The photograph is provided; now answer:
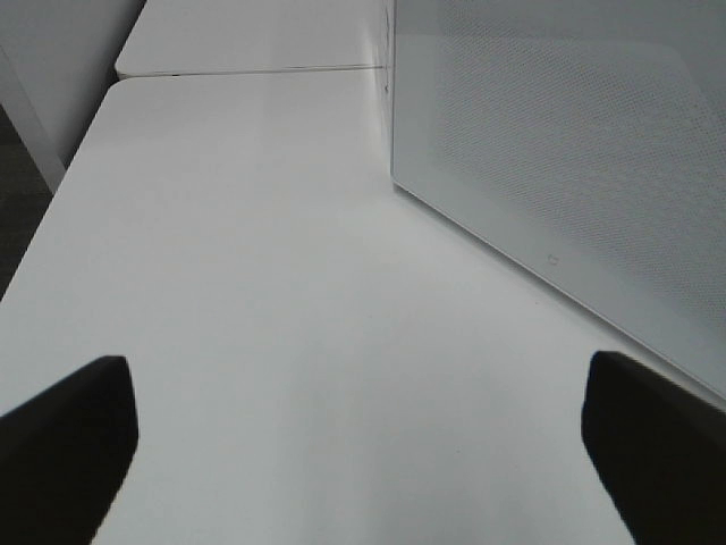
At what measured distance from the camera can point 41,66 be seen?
2.025ft

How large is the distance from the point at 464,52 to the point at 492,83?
0.101ft

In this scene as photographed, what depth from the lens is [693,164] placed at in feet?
0.972

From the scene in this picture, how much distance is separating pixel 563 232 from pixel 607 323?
0.086 m

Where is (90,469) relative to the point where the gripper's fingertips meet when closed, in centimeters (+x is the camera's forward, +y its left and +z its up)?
(-1.9, 4.9, -0.8)

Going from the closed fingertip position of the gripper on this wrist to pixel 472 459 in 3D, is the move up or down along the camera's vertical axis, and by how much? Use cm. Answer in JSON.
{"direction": "down", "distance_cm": 10.6}

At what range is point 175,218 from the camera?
0.543m

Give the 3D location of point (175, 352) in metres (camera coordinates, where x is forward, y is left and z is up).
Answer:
(0.438, 0.144, -0.082)

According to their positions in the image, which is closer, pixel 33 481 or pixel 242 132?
pixel 33 481

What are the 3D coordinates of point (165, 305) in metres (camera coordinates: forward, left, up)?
(0.469, 0.163, -0.049)

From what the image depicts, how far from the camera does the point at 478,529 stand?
338mm

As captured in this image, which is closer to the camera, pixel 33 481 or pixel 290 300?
pixel 33 481

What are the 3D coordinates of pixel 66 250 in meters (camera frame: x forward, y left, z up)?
(0.522, 0.272, -0.002)

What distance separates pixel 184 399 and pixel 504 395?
23.0cm

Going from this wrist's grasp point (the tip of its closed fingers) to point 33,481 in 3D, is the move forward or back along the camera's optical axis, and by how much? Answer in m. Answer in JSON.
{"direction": "back", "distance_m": 0.035}

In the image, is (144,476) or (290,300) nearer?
(144,476)

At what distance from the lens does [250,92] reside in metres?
0.688

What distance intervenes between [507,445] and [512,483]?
0.080ft

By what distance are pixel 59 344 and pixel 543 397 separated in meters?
0.373

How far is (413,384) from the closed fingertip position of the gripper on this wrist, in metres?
0.296

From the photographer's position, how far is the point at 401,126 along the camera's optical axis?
1.625 ft

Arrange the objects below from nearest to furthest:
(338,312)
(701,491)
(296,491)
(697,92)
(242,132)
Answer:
(701,491), (697,92), (296,491), (338,312), (242,132)

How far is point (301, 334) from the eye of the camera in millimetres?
441

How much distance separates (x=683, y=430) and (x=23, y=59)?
0.673 meters

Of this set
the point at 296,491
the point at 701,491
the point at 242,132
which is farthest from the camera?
the point at 242,132

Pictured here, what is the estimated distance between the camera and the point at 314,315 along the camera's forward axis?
17.85 inches

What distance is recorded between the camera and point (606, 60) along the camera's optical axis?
1.017 feet
